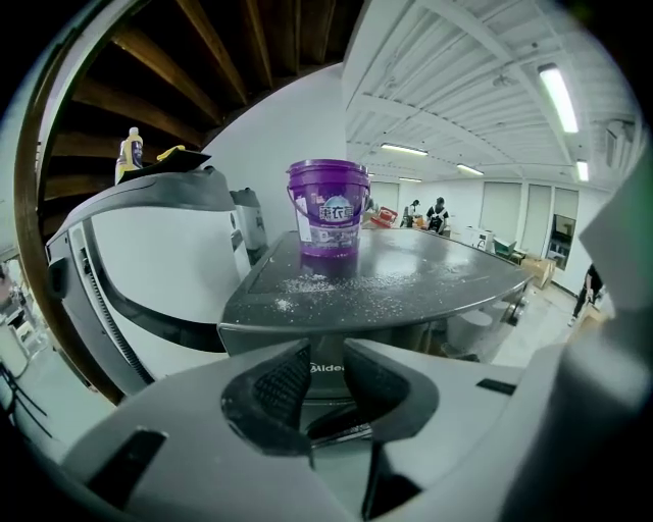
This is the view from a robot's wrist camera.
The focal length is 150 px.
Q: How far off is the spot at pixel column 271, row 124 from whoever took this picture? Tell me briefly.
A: That's 111.0 cm.
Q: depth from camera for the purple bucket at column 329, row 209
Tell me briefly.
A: The purple bucket at column 329, row 209 sits about 26.1 cm away.
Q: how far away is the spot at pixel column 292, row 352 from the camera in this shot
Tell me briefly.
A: It's roughly 9.1 cm from the lens.
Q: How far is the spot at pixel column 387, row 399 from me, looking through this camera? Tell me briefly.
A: It's 6.2 cm away.
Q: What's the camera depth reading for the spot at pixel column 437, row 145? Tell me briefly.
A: It's about 265.3 cm away.
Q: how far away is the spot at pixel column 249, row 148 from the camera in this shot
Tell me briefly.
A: Maybe 115.3 cm.
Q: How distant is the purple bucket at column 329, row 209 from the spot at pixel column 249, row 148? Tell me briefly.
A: That's roughly 150.1 cm.
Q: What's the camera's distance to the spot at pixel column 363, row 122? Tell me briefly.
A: Roughly 240.2 cm.
